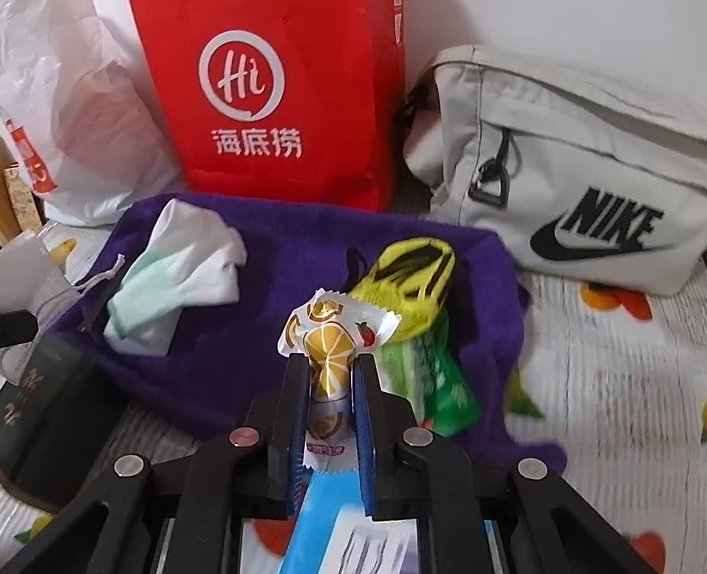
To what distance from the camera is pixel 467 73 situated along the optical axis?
0.24 m

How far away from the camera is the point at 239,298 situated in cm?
30.4

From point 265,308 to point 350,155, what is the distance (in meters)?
0.15

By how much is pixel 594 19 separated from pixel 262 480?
0.44m

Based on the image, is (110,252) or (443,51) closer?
(443,51)

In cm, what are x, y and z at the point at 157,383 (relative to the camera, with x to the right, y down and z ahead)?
(-14.5, 7.4, 24.5)

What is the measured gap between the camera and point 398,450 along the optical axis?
7.7cm

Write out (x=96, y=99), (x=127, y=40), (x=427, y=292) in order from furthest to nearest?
(x=127, y=40), (x=96, y=99), (x=427, y=292)

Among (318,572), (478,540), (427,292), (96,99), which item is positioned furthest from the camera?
(96,99)

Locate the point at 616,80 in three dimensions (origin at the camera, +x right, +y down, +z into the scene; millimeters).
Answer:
(248, -185, 242)

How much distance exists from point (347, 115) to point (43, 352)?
0.975ft

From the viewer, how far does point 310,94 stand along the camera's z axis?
0.27 metres

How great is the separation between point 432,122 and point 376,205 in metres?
0.09

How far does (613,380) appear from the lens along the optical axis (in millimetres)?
236

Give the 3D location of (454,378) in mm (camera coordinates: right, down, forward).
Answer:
(63, 57, 223)

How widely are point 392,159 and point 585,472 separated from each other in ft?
1.00

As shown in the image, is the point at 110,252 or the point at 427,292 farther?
the point at 110,252

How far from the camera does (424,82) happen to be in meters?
0.30

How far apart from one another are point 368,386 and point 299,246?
25.0cm

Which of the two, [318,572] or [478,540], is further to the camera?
[318,572]

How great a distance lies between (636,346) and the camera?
25.2 centimetres

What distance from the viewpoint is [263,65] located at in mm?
254

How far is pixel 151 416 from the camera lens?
0.23 meters
